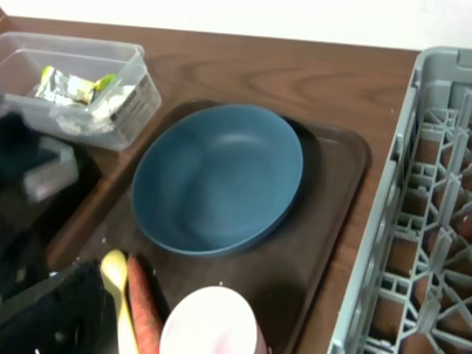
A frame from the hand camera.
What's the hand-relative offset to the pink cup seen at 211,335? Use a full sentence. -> The three-part move needed to put the fingertips on the pink cup seen at 211,335 is 5.5 cm to the left, 17.6 cm down and 13.2 cm forward.
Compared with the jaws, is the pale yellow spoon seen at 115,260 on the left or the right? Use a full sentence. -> The pale yellow spoon seen at 115,260 is positioned to the gripper's left.
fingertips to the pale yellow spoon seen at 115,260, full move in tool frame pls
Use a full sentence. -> The TCP reaches the pale yellow spoon seen at 115,260 after a tool-frame translation of 19.2 cm to the left, 22.1 cm down and 26.7 cm forward.
